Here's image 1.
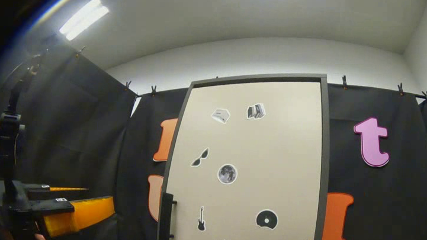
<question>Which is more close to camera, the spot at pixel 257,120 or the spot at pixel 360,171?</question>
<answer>the spot at pixel 257,120</answer>
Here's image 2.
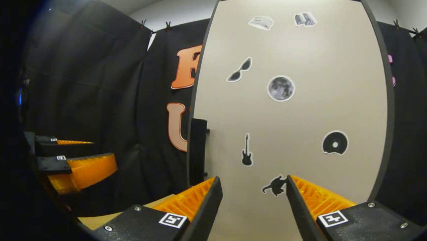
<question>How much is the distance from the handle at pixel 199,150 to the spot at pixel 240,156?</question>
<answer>0.087 metres</answer>
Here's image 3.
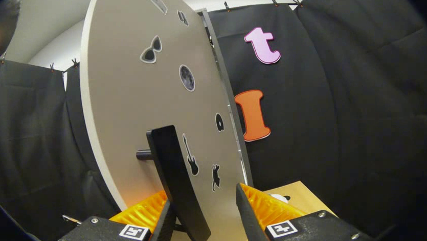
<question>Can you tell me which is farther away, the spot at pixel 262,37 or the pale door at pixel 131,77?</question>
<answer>the spot at pixel 262,37</answer>
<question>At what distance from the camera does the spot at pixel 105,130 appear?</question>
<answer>0.100 metres</answer>
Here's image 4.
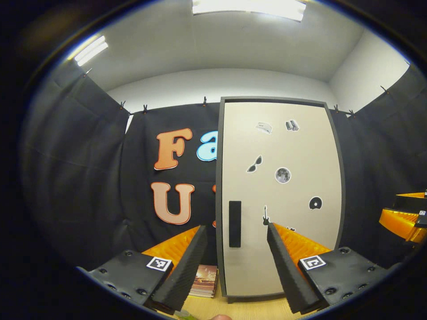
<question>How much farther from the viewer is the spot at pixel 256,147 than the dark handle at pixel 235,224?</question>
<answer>0.070 metres</answer>
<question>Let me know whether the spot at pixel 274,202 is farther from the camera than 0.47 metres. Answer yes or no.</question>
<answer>no</answer>
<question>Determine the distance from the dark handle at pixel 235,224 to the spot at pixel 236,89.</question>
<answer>1.868 metres</answer>
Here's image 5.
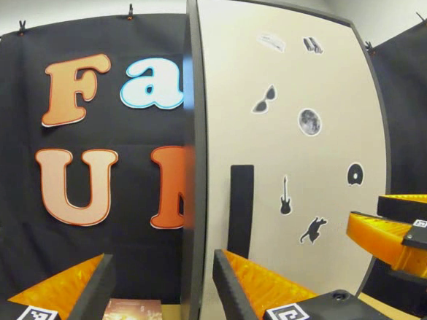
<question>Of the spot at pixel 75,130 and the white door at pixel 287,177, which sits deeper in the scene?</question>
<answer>the spot at pixel 75,130</answer>
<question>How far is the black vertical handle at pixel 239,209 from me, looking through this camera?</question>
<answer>0.293 metres</answer>
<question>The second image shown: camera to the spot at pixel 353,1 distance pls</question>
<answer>0.157 metres</answer>
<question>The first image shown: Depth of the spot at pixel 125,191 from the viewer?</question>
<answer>0.912 metres</answer>
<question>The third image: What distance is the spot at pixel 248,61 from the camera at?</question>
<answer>0.777 metres</answer>
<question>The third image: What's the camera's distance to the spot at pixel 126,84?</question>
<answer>0.128 metres</answer>
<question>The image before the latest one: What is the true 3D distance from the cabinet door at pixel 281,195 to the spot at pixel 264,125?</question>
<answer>0.233 metres</answer>
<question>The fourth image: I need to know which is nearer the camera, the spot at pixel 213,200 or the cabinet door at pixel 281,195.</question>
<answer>the cabinet door at pixel 281,195</answer>
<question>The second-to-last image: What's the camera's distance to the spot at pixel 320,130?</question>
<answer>0.325 metres</answer>
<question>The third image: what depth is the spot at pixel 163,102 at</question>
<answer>0.175 metres</answer>
